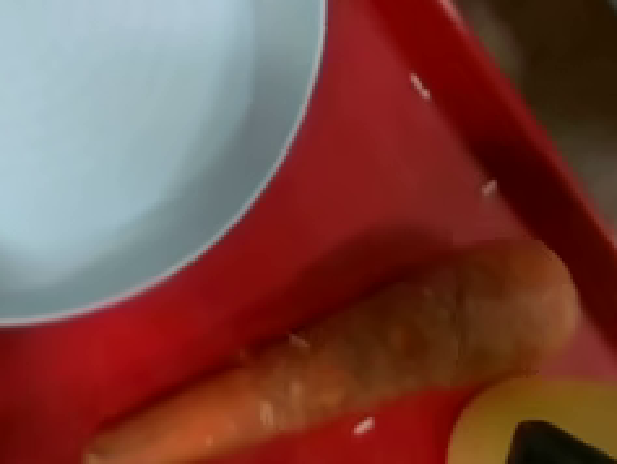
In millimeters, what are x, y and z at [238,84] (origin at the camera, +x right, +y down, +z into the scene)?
(-21, -44, 254)

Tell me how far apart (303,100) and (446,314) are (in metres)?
0.071

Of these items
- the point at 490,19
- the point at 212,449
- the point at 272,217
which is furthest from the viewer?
the point at 490,19

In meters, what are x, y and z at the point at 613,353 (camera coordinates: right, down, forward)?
(0.095, 0.038, 0.306)

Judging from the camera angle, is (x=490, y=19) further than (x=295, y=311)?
Yes

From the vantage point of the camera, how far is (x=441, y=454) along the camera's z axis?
0.287 metres

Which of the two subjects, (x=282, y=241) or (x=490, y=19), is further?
(x=490, y=19)

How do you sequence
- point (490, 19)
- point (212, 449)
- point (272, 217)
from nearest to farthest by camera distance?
point (212, 449) < point (272, 217) < point (490, 19)

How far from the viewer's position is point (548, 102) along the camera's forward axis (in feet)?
0.974

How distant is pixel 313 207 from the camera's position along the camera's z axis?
0.268 meters

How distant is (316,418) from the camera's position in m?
0.248

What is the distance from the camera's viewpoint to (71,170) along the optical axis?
239 mm

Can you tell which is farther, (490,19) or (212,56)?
(490,19)

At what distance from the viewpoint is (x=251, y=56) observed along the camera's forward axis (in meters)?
0.254

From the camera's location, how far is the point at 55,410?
244 mm

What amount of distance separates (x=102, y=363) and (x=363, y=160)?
0.333 feet

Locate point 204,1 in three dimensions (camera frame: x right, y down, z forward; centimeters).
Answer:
(-3.1, -6.9, 25.0)

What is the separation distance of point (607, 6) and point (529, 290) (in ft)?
0.363

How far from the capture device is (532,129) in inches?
10.86

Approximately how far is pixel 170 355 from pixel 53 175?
0.211ft

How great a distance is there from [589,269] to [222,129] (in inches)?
4.96

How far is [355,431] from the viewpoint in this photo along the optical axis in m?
0.276

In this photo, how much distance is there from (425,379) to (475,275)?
0.105ft
